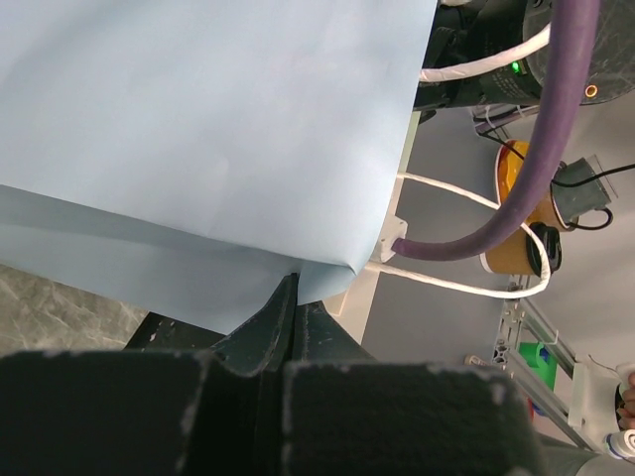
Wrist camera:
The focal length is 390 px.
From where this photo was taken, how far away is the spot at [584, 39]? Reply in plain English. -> Somewhere near 2.9 in.
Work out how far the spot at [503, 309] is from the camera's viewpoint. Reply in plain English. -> Roughly 27.3 in.
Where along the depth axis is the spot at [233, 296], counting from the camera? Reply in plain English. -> Roughly 6.1 in.
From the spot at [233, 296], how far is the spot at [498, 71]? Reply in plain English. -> Approximately 5.5 in.
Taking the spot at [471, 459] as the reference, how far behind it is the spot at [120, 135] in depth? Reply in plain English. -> 4.0 in farther.
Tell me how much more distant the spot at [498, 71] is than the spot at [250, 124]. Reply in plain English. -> About 1.0 in further away.
